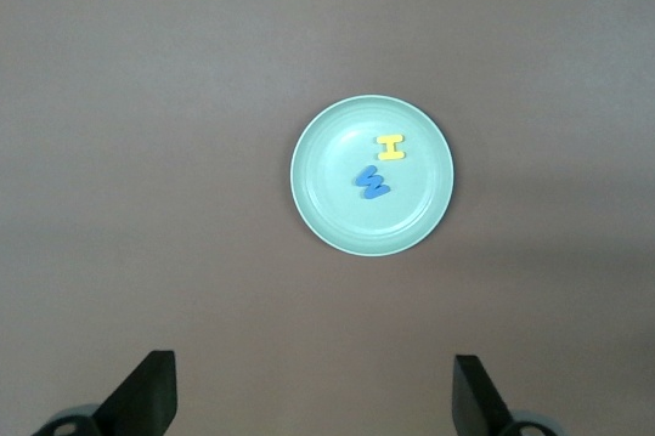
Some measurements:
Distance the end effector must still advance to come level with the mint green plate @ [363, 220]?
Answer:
It's 0.443 m.
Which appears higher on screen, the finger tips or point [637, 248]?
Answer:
In the frame, point [637, 248] appears higher than the finger tips.
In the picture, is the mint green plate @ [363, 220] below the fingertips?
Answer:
No.
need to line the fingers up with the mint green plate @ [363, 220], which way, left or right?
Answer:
Right, that's it.
